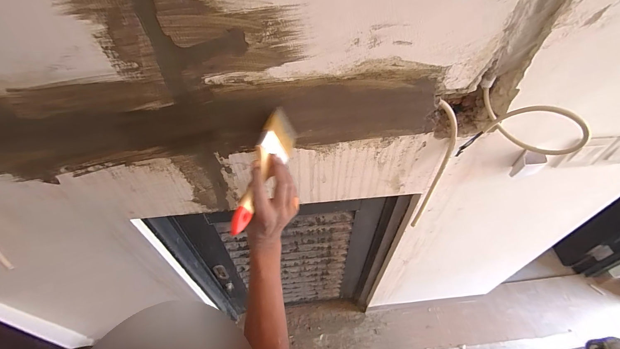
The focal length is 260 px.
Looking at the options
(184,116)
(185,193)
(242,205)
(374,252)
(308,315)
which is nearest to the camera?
(242,205)

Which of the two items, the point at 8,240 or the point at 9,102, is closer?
the point at 9,102

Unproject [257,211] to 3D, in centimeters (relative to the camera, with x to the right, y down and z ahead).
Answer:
(-7.6, 5.3, 37.7)

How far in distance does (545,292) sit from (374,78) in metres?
1.744

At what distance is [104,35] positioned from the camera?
0.336 meters

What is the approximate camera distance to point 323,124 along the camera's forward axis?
478mm

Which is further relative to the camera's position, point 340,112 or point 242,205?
point 340,112

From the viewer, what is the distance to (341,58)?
39.0cm

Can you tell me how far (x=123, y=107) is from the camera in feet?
1.351

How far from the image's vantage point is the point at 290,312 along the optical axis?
1371mm

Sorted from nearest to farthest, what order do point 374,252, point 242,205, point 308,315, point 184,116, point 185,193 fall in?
1. point 242,205
2. point 184,116
3. point 185,193
4. point 374,252
5. point 308,315

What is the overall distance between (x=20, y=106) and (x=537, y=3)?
0.757m

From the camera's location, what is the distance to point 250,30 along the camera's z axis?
34.9 centimetres

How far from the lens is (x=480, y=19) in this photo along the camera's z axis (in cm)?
36.8

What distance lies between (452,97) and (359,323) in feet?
3.995

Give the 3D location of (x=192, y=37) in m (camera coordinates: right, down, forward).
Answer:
(-0.156, -0.181, 0.349)

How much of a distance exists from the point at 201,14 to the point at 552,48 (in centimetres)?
52.1

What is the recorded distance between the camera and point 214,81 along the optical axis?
0.395 metres

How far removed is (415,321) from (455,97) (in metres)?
1.233

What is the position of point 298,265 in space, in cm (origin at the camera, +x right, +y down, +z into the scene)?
(-4.5, 35.8, 103.6)

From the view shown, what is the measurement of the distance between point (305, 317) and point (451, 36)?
1.374 meters

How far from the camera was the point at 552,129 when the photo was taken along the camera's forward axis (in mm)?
531

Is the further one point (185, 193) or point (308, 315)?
point (308, 315)
